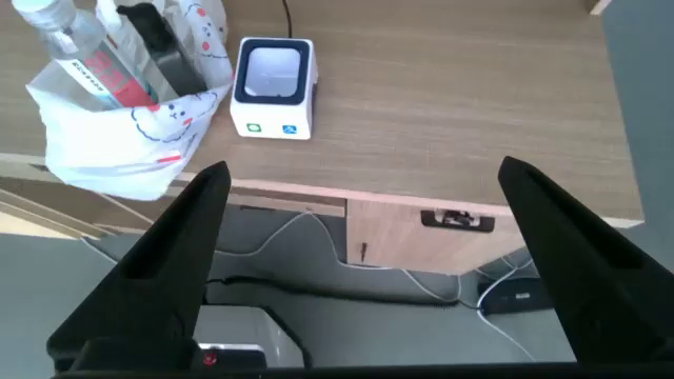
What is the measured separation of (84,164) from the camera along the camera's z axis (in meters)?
0.37

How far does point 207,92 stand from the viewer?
1.334 feet

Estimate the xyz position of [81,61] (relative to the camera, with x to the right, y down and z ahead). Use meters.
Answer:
(-0.245, -0.122, 0.327)

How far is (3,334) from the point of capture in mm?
991

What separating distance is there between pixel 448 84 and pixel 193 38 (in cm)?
33.7

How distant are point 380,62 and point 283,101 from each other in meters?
0.16

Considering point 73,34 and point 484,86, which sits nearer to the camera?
point 73,34

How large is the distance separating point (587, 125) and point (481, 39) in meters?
0.17

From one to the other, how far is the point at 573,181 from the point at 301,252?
2.573 ft

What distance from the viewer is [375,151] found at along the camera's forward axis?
1.333 ft

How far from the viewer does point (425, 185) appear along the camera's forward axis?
387 mm

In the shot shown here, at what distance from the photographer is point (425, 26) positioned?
47.7cm

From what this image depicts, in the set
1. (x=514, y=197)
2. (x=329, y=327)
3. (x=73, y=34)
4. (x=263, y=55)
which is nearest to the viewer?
(x=514, y=197)

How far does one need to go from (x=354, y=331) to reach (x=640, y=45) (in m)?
1.55

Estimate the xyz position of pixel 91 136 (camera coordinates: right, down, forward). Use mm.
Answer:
(-263, -55, 365)

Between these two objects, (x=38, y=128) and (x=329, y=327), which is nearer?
(x=38, y=128)

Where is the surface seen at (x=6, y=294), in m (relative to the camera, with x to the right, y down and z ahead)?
(-1.002, 0.329, 1.031)

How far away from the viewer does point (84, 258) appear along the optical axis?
1.07 m

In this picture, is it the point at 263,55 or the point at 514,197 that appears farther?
the point at 263,55

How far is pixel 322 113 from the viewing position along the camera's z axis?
0.43 metres

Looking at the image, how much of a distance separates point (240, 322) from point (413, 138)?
66.1 centimetres

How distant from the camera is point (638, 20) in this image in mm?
1380

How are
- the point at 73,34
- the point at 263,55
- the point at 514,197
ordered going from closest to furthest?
the point at 514,197 → the point at 73,34 → the point at 263,55
